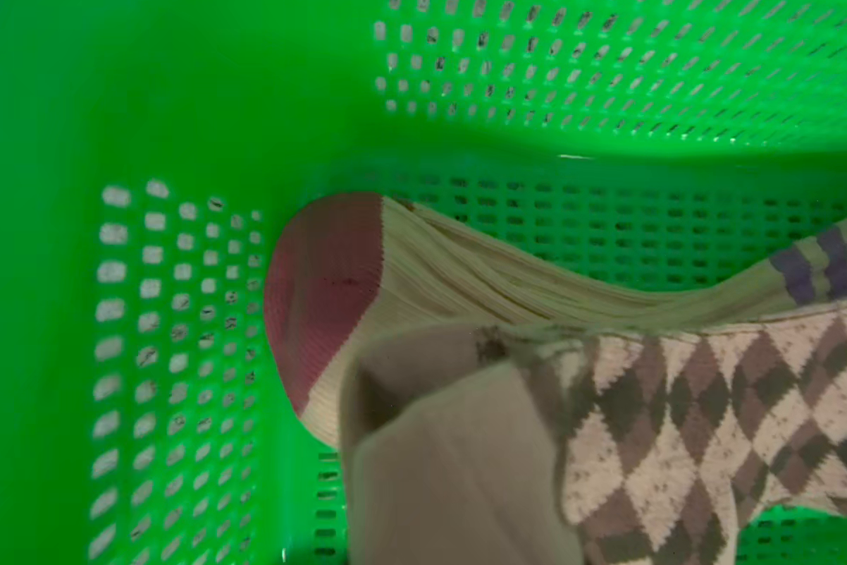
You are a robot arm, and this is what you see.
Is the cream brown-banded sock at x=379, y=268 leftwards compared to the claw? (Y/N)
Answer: Y.
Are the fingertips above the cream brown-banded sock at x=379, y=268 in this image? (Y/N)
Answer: N.
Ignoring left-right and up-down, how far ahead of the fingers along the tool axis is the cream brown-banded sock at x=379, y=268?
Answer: 56 millimeters.
